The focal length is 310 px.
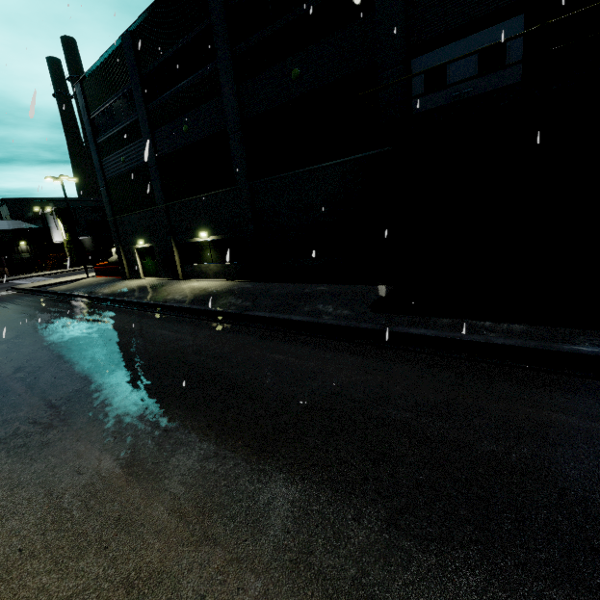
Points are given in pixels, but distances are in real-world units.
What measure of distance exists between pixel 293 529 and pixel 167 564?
1.20m

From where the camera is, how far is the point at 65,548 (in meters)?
3.11

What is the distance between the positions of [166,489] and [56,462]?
2.02 m

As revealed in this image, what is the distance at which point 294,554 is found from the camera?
9.25 ft

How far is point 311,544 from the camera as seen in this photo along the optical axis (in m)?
2.89

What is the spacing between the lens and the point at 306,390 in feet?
18.3

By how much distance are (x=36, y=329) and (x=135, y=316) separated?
3.96m

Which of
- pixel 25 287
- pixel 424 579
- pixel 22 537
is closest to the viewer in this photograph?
pixel 424 579

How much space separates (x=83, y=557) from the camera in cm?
300

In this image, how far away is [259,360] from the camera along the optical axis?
279 inches

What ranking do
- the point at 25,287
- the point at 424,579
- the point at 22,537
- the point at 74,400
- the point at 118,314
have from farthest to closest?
the point at 25,287 > the point at 118,314 > the point at 74,400 > the point at 22,537 > the point at 424,579

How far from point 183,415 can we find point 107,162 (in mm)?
25994

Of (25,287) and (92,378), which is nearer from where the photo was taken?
(92,378)

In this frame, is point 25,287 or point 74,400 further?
point 25,287

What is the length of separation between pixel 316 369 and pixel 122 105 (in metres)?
24.1

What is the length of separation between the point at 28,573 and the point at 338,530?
298cm

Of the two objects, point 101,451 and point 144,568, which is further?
point 101,451

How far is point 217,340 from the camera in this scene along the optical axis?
28.7ft

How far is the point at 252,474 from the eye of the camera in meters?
3.80

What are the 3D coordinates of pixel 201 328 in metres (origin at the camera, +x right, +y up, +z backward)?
(-3.22, -0.96, -10.03)

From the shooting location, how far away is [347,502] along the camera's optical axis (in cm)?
328

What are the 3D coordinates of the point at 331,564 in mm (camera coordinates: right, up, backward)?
(275, -2323, -2699)

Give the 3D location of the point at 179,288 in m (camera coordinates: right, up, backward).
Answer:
(-7.25, 0.66, -18.44)
